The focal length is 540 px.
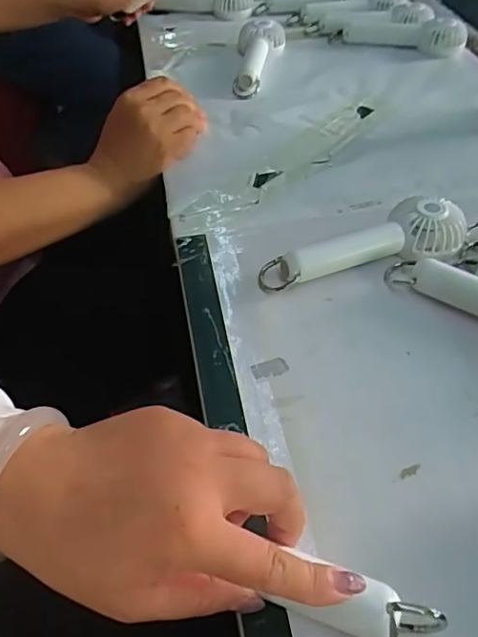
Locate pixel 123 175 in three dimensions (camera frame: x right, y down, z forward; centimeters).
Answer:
(-10.9, -13.4, 50.7)

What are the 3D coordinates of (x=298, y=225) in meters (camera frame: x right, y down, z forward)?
(0.049, -0.078, 0.455)

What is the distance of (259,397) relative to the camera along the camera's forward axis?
34.0cm

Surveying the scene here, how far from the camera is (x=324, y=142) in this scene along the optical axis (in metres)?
0.542

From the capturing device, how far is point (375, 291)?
1.312 ft

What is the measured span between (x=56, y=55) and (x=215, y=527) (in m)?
1.091

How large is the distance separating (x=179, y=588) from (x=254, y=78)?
543 mm

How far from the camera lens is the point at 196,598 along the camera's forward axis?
0.231 m

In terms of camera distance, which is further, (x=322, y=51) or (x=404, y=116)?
(x=322, y=51)

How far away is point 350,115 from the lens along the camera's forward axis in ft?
1.898

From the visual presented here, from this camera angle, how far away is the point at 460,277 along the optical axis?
376 mm

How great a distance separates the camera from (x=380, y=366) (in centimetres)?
35.5

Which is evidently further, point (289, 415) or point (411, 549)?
point (289, 415)

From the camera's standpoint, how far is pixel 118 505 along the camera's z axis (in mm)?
210

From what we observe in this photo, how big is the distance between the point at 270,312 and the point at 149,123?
0.229m

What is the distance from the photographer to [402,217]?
421 mm

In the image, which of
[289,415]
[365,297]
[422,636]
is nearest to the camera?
[422,636]

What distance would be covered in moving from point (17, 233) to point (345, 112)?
14.31 inches

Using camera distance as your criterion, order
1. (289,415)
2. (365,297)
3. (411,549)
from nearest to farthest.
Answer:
(411,549) < (289,415) < (365,297)

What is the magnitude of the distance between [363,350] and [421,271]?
7.6 cm

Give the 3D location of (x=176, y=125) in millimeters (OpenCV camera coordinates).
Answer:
(-59, -181, 507)

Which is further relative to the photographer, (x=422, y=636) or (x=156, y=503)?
(x=422, y=636)

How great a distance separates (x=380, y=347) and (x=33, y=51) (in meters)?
0.987
